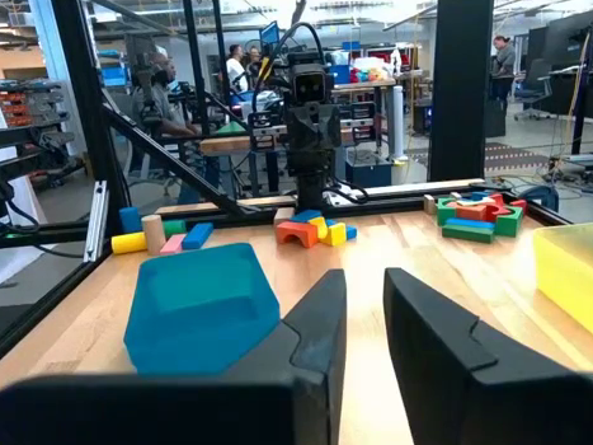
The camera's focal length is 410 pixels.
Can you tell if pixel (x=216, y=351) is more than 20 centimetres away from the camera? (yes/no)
Yes.
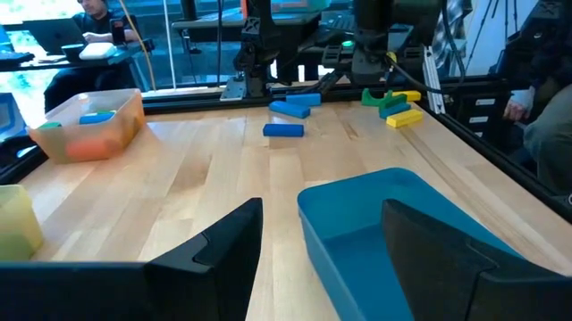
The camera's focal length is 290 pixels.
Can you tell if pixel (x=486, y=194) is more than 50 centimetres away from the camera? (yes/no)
No.
